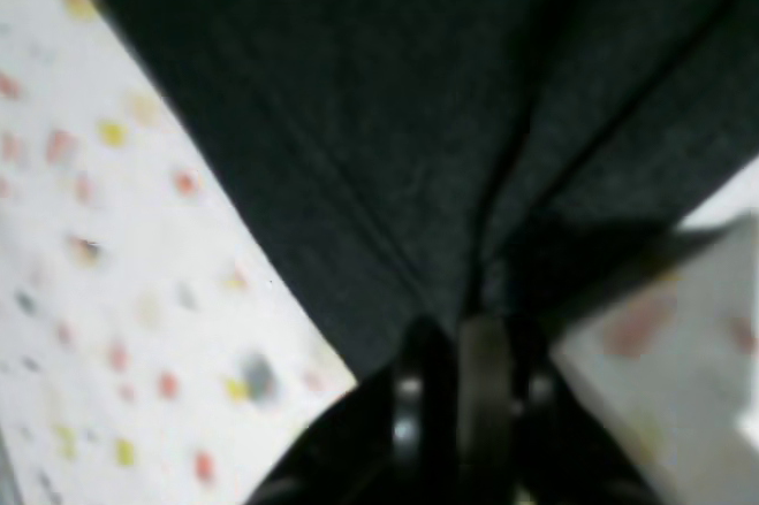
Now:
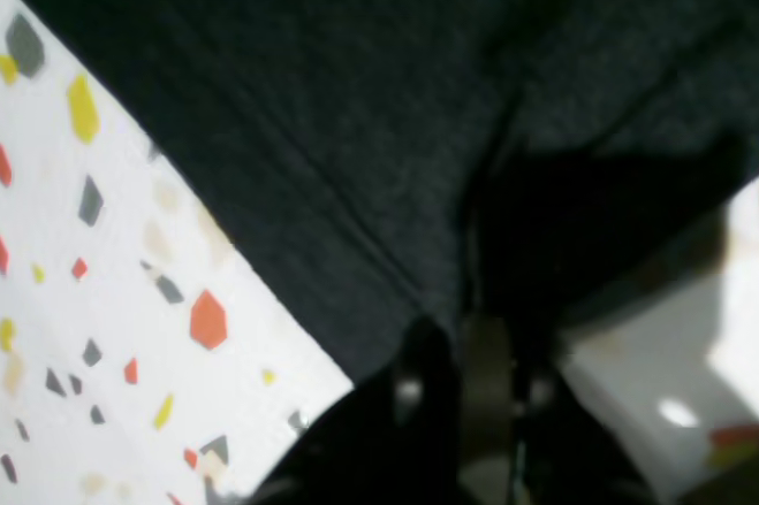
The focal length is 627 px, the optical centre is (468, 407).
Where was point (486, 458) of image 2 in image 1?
moved
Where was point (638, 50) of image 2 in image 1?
moved
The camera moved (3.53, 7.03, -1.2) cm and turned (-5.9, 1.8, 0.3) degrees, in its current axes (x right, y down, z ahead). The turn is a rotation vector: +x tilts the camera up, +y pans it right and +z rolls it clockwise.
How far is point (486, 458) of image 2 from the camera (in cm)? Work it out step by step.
Same point in image 1: it moved, so can't triangulate
Depth by eye ~ 8.9 cm
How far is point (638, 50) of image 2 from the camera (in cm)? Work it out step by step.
Same point in image 1: it moved, so can't triangulate
Depth by eye ~ 8.9 cm
